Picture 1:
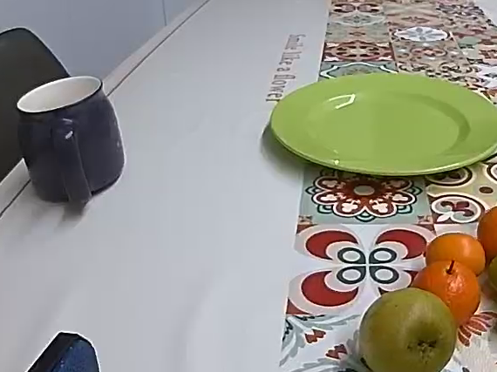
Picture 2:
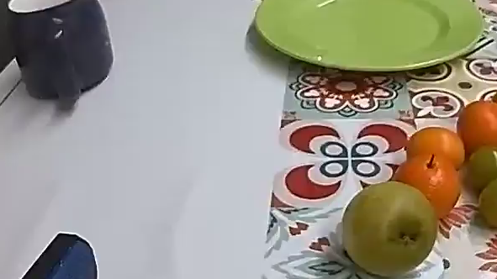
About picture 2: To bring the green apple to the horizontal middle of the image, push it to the left.
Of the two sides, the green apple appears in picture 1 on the right.
